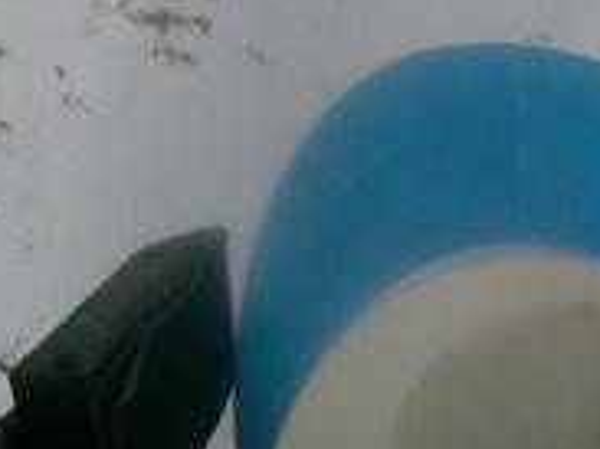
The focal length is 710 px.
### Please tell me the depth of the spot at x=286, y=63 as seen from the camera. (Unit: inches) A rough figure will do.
About 9 in

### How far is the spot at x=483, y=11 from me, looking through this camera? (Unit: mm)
About 217 mm

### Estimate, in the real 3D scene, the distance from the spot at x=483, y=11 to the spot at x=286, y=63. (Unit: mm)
About 64 mm

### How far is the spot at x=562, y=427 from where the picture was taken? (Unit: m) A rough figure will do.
About 0.06 m

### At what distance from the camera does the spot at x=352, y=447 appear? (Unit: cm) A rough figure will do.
About 6 cm

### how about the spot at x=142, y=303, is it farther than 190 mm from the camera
No

